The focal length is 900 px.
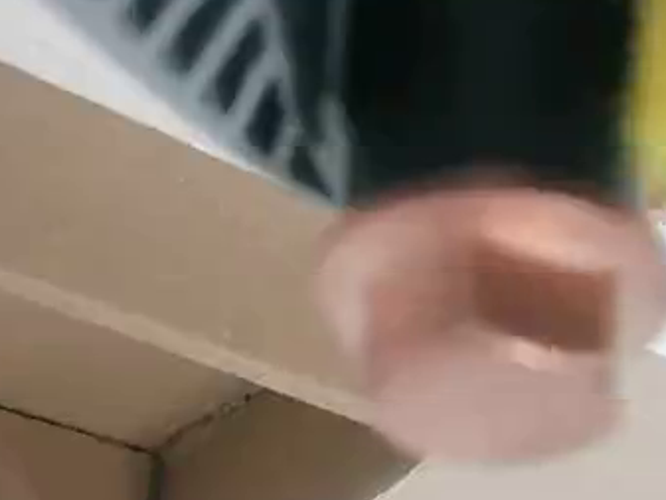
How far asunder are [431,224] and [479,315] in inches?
0.49

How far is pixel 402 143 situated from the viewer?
114 millimetres

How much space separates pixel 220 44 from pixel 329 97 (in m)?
0.022

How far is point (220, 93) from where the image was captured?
0.407 feet

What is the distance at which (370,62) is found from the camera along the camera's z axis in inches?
4.99

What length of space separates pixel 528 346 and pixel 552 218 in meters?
0.015

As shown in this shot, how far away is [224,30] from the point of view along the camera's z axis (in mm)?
117

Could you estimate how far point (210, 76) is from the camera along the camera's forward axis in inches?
4.77

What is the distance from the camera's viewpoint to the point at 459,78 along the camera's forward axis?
11.4 centimetres

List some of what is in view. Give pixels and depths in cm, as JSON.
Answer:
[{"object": "black cylindrical sleeve", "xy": [489, 22], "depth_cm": 11.6}]

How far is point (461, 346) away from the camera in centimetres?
9.5

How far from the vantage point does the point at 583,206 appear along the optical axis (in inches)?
3.79

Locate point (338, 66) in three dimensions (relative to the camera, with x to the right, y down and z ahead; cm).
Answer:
(0.1, -2.7, 13.3)

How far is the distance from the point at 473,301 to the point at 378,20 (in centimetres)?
5.0

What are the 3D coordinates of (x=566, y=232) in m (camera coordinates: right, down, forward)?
(0.026, -0.002, 0.097)
